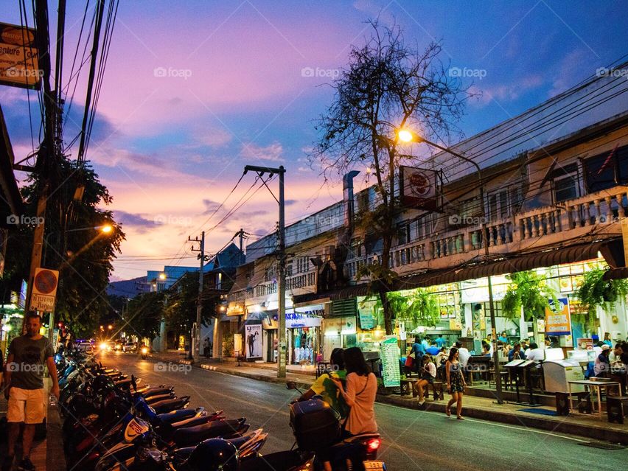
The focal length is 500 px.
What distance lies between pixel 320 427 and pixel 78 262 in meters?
20.7

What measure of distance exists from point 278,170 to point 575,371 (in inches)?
671

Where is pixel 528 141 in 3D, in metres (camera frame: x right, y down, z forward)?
(7.14, -3.14, 16.85)

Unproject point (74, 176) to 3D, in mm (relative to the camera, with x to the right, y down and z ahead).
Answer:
(-8170, -2013, 17057)

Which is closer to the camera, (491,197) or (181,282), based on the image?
(491,197)

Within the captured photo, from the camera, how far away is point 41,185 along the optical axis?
35.9ft

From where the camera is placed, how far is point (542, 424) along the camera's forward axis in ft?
37.3

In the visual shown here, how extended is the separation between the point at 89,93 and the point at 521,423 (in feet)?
38.2

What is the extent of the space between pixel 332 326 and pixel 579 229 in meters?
15.1

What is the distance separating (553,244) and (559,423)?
512 centimetres

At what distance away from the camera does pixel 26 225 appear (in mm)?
18099

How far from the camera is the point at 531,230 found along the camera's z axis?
15067mm

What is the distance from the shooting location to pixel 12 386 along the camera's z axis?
21.5 ft

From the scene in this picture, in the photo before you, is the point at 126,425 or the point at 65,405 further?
the point at 65,405

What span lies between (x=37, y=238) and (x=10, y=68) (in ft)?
12.5

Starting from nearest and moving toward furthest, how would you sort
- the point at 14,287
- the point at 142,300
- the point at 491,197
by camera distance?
the point at 491,197
the point at 14,287
the point at 142,300

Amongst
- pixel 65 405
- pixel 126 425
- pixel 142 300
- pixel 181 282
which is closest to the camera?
pixel 126 425

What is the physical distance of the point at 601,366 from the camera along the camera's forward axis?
12365 mm

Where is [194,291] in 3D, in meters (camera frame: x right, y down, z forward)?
(-11.59, 5.46, 48.82)

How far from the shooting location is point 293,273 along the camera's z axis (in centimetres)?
3233

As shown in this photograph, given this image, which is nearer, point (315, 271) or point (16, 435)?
point (16, 435)

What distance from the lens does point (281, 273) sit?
2473cm

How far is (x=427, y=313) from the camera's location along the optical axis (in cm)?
1945
